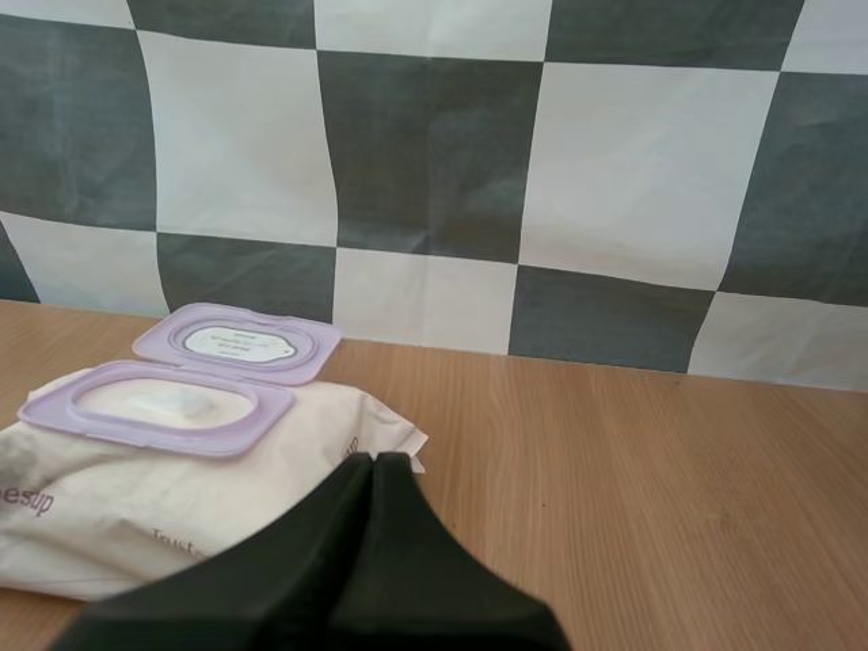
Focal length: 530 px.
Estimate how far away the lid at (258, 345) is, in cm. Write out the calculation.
Physical size ≈ 10.9 cm
Endpoints: (154, 327), (328, 358)
Size in pixels = sqrt((328 - 154)^2 + (358 - 327)^2) = 177 px
Distance = focal length * physical size / size in pixels = 530 * 10.9 / 177 = 32.6 cm
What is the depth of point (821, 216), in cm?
37.7
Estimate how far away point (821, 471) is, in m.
0.354
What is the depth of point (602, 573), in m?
0.270
